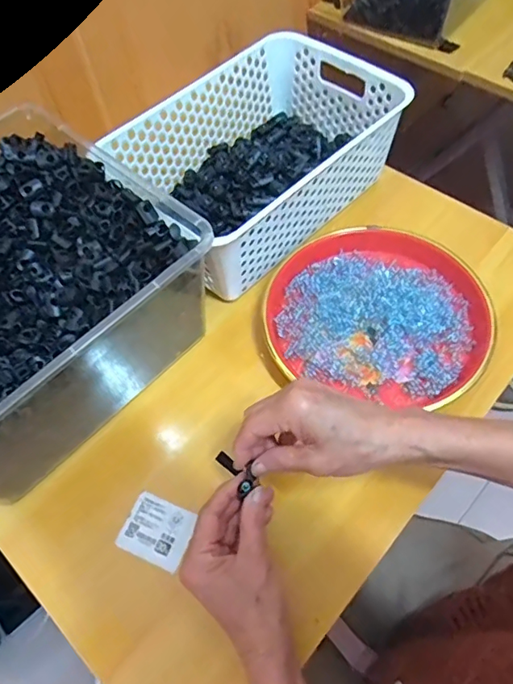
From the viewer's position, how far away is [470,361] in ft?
1.580

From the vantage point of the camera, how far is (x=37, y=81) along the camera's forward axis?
614mm

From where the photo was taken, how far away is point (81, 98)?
25.89 inches

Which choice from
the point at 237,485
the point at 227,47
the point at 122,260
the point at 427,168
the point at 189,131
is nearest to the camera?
the point at 237,485

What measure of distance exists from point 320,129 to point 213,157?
155 mm

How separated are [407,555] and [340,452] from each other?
227 mm

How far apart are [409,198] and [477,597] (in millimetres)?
437

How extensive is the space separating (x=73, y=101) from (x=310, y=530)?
0.597m

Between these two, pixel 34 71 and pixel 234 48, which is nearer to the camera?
pixel 34 71

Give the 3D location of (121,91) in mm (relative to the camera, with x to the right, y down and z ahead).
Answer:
(-186, -344, 690)

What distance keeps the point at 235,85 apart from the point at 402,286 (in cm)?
32.1

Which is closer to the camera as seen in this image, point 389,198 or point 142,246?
point 142,246

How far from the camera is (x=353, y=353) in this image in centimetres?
49.8

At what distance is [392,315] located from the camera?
507 mm

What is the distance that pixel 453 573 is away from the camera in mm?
480

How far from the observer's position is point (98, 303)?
39.3 centimetres

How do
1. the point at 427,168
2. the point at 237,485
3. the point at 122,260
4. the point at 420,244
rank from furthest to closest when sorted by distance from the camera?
1. the point at 427,168
2. the point at 420,244
3. the point at 122,260
4. the point at 237,485

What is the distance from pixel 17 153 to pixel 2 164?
17mm

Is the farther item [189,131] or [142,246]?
[189,131]

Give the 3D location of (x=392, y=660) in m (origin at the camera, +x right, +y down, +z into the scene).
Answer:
(0.117, 0.273, 0.430)

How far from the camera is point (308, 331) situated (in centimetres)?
51.1

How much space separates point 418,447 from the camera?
0.336 metres

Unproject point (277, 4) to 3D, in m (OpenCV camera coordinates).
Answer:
(0.033, -0.546, 0.812)
